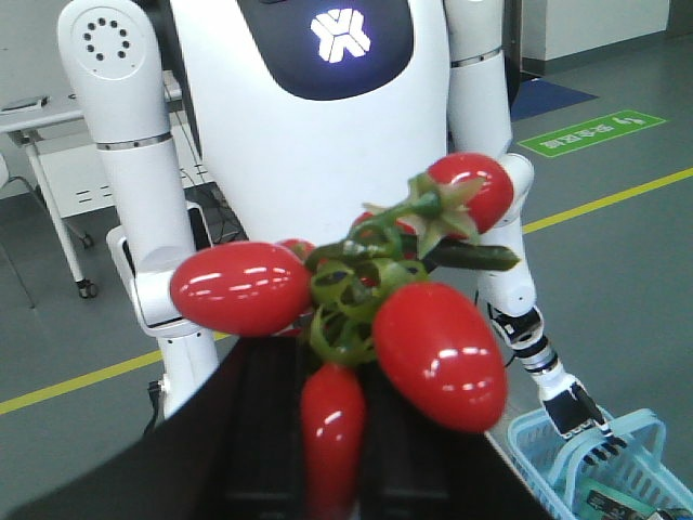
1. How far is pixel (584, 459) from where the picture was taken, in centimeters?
93.5 centimeters
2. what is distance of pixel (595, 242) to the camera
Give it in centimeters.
211.1 centimeters
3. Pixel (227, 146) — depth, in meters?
0.571 meters
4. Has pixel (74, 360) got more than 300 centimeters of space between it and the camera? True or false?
false
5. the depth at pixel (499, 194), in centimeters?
12.3 centimeters
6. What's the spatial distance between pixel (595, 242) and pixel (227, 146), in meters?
1.922 meters
